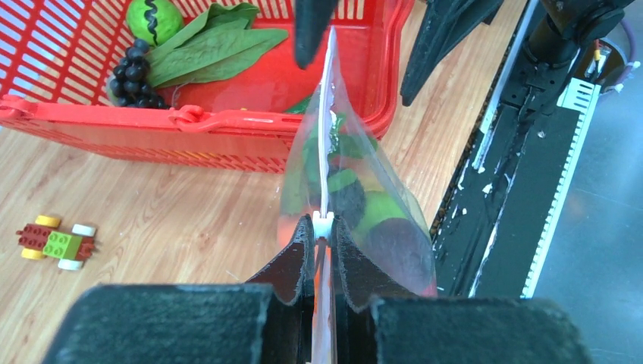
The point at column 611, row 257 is 0.0 cm above the table.
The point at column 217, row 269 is 0.0 cm above the table.
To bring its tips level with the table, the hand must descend 29.3 cm.
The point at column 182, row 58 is 6.0 cm above the table.
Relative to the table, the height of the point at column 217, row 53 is 4.3 cm.
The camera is 44.0 cm above the table.
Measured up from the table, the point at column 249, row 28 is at 1.7 cm.
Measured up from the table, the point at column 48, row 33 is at 14.7 cm.
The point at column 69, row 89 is 10.6 cm above the table.
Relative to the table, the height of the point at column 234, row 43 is 3.7 cm.
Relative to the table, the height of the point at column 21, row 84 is 15.2 cm.
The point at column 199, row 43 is 6.1 cm above the table.
